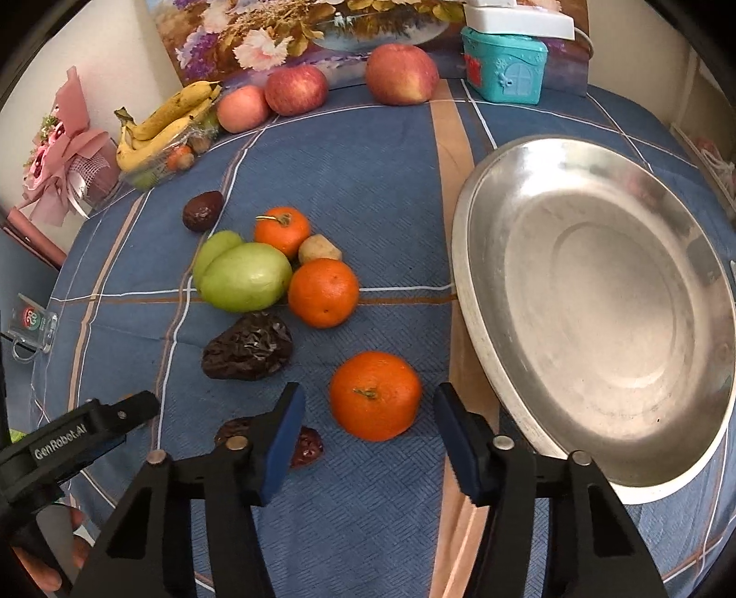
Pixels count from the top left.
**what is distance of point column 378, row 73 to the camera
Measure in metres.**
approximately 0.193 m

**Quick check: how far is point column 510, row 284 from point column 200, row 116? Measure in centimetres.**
approximately 39.3 cm

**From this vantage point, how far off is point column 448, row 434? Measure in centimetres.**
approximately 8.9 cm

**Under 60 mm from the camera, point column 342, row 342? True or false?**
false

